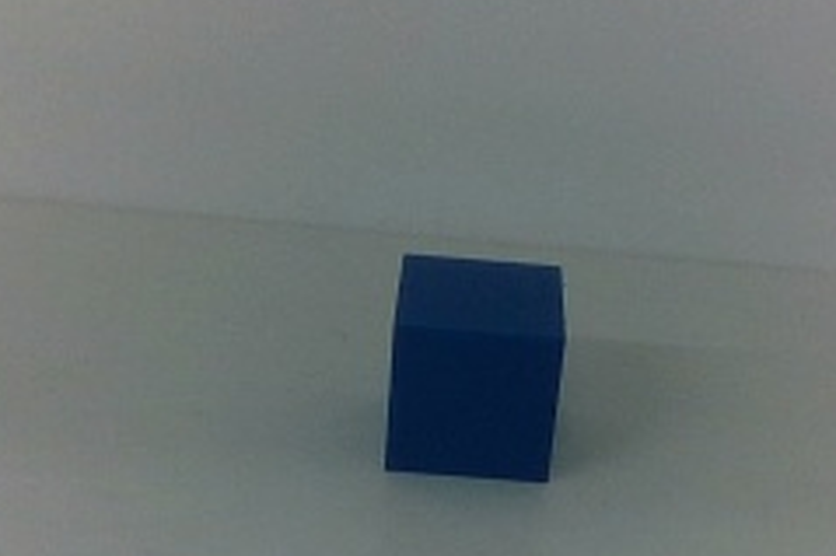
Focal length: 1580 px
I need the width of the cube at pixel x=480, y=305. Give it in mm. Digits only.
49

How much distance separates the camera from the cube at pixel x=480, y=305, in mm? Digits only.
477

